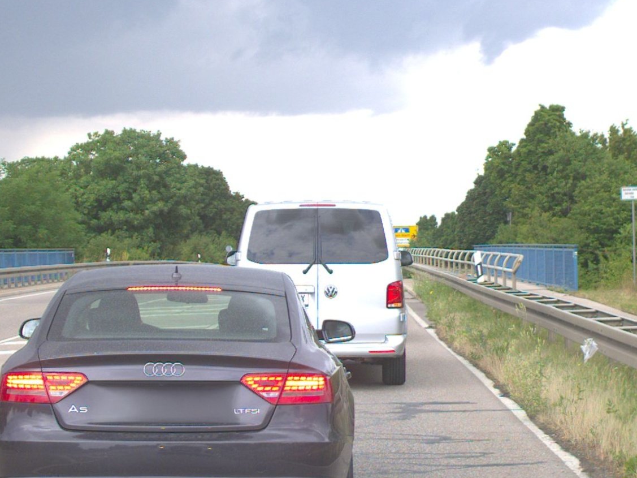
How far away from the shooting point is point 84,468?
876cm

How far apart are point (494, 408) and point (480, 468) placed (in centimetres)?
467

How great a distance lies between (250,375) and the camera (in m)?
8.90

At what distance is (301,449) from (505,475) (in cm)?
436

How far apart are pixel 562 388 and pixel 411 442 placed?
109 inches

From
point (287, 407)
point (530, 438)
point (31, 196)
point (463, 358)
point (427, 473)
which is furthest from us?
point (31, 196)

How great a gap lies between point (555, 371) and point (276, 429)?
11.0m

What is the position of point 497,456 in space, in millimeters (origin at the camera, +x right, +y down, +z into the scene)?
(1301, 1565, 14000)

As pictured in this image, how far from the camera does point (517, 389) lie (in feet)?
65.6

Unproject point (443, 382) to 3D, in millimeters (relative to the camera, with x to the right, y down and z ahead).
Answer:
(1362, 1553, 21112)

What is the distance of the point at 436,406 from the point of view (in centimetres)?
1826

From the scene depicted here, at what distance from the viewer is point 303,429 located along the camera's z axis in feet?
29.1

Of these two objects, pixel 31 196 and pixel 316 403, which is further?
pixel 31 196

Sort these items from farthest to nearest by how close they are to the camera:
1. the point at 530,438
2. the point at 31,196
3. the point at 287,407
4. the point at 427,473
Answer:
the point at 31,196
the point at 530,438
the point at 427,473
the point at 287,407

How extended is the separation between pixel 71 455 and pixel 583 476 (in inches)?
197

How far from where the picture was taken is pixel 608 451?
13953 mm

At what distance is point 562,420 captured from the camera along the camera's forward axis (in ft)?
53.5

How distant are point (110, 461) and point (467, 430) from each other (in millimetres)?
7515

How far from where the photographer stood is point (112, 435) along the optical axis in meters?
8.89

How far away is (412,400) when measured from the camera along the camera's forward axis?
62.9 ft

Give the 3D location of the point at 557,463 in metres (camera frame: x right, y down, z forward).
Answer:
(1.68, 1.57, 13.57)
